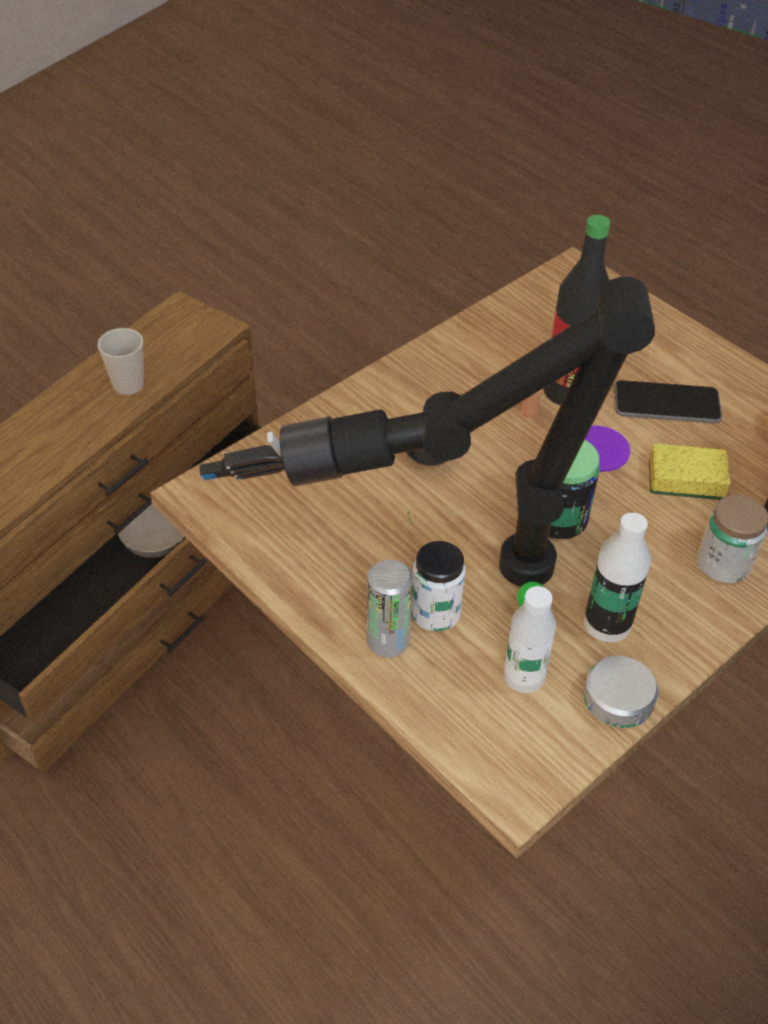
- Planning a pinch grasp: is the jar seen at x=437, y=586 narrower than the 4.6 cm finger gap?
- no
- For a two-finger grasp, how wide is the bottle seen at x=530, y=642? [centimetres] Roughly is fine.
- 5 cm
- open gripper how much for the can seen at x=620, y=691? [centimetres] Roughly is fine.
- 8 cm
- Measure the straight-line distance from the can seen at x=620, y=691 to the jar seen at x=437, y=586. [centimetres] Roughly is fine.
- 25 cm
